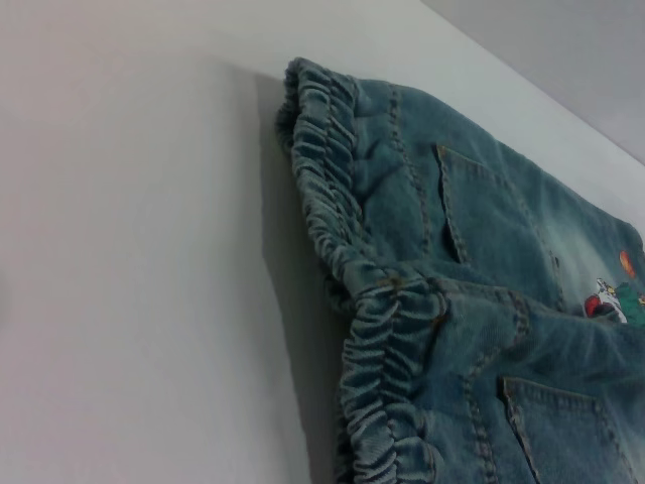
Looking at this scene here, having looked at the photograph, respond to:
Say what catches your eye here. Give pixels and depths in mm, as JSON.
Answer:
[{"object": "gathered waistband", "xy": [378, 323], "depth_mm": 235}]

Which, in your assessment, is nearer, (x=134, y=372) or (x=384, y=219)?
(x=134, y=372)

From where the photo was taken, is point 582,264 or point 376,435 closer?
point 376,435

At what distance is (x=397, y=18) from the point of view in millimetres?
477

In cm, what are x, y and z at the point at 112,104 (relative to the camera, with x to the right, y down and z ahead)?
(-7.9, -5.5, 24.3)

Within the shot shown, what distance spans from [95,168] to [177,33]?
9.9cm

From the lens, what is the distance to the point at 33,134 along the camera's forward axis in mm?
213

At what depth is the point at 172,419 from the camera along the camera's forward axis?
201mm

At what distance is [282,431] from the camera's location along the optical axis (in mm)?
229

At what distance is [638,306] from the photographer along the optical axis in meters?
0.554

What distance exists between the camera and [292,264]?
0.893ft

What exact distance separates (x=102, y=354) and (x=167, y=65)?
0.461ft

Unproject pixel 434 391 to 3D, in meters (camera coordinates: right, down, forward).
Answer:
(0.052, 0.063, 0.266)

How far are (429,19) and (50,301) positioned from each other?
43.2cm

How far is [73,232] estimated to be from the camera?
206mm

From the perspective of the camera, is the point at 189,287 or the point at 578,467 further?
the point at 578,467

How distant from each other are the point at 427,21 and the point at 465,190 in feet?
0.648

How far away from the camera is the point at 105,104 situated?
0.789 feet
